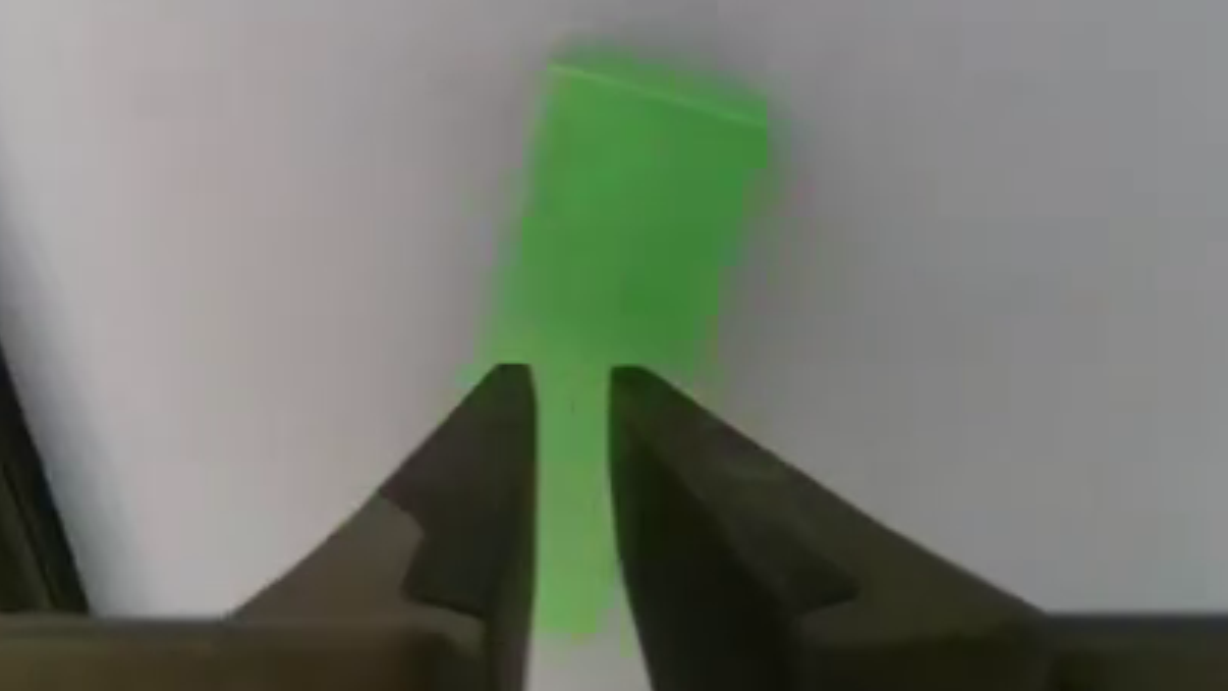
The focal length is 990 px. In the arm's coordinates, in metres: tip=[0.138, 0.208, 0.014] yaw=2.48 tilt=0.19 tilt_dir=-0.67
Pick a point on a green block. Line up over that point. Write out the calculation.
Green block: at (652, 139)
Where the gripper would land: (592, 326)
Error right in the picture ~ 0.006 m
Error up in the picture ~ 0.026 m
Picture right, in the arm's axes = (cos(yaw), sin(yaw)) = (cos(2.48), sin(2.48)) = (-0.789, 0.614)
Picture up, in the arm's axes = (-sin(yaw), cos(yaw)) = (-0.614, -0.789)
Move = error right * picture right + error up * picture up = 0.006 * (-0.789, 0.614) + 0.026 * (-0.614, -0.789) = (-0.021, -0.017) m
Goal = tip + move = (0.138, 0.208) + (-0.021, -0.017) = (0.117, 0.191) m
Length of the move = sqrt((-0.021)**2 + (-0.017)**2) = 0.027 m
Lined up to begin with (within 0.02 m)? 0.027 >= 0.02, so no
